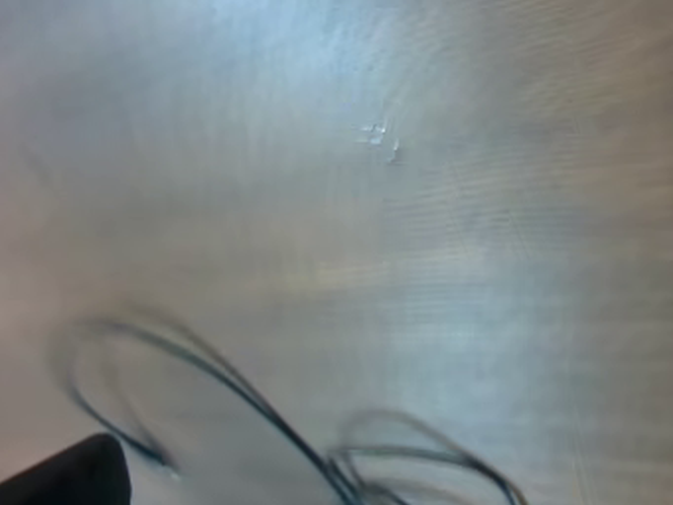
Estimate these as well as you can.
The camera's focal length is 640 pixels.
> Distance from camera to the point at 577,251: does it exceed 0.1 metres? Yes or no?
yes
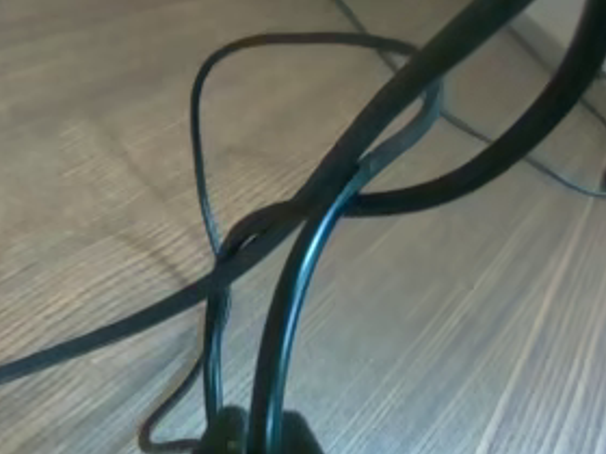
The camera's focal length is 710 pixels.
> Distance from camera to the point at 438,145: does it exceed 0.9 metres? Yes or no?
no
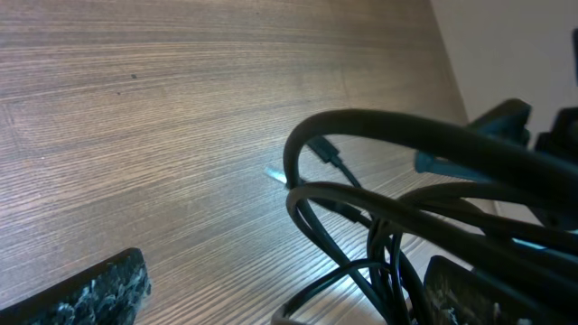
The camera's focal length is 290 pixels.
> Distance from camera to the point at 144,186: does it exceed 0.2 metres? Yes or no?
yes
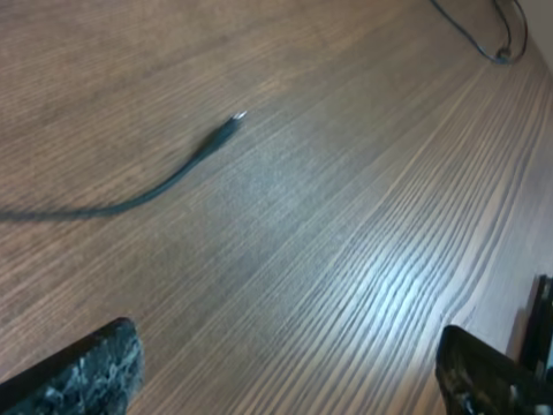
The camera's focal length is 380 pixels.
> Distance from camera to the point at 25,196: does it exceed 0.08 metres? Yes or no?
yes
